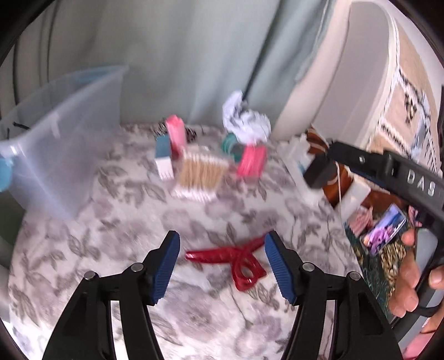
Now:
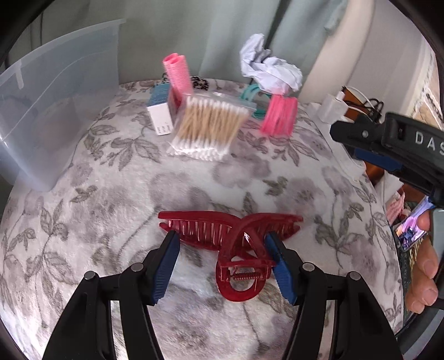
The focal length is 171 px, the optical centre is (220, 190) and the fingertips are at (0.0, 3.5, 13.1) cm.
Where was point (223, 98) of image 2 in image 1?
[210, 151]
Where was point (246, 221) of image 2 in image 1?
[230, 242]
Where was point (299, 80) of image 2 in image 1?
[268, 132]
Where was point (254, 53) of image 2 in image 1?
[234, 109]
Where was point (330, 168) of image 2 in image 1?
[292, 198]
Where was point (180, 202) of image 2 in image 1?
[184, 230]
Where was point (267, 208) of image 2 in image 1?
[242, 233]
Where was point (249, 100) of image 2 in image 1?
[229, 151]
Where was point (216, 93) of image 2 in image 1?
[204, 147]
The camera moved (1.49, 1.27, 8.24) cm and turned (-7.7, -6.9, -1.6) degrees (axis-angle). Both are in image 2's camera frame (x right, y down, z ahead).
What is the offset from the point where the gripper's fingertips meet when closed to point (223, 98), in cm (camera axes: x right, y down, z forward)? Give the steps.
Same point in image 1: (210, 151)
Lens distortion: too large to triangulate
Estimated depth ≈ 18.5 cm
Right of the camera ≈ 0.4 cm
Down from the camera ≈ -11.2 cm
From the fingertips = (right, down, depth) − fingertips = (0.4, -11.2, 18.5) − (0.0, 3.5, 13.1) = (0.4, -14.7, 5.4) cm
Between the fingers? no
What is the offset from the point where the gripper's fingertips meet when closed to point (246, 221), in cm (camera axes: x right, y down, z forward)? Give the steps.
Same point in image 1: (230, 242)
Lens distortion: small
Without the rotation = (230, 242) rotated by (7.7, 6.9, 1.6) degrees = (249, 219)
Disparity in x = 249 − 246 = 3 px, too small to triangulate
Estimated depth ≈ 11.5 cm
Right of the camera = (x − centre x) × depth / focal length = (246 − 220) × 11.5 / 171 = 1.7 cm
Down from the camera = (y − centre y) × depth / focal length = (221 − 190) × 11.5 / 171 = 2.1 cm
From the fingertips = (right, down, depth) − fingertips = (1.7, 2.1, 11.5) − (0.0, 3.5, 13.1) = (1.7, -1.4, -1.6) cm
Between the fingers? maybe
